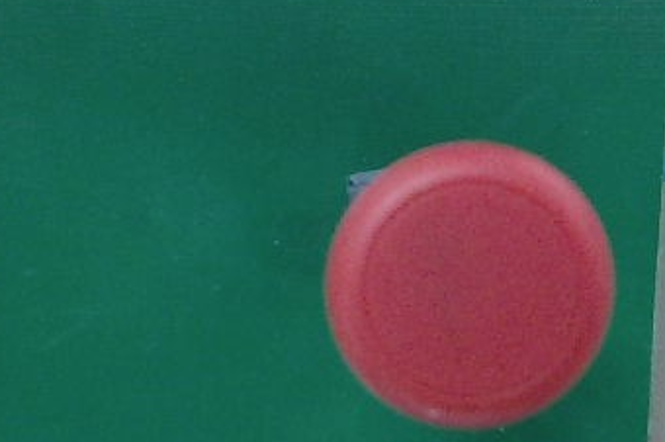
Compared to 12 centimeters, is the red button near column 468, row 286 wider? no
Tell me the distance from the viewpoint to the red button near column 468, row 286. (Unit: cm) A rough figure will do. 15 centimeters
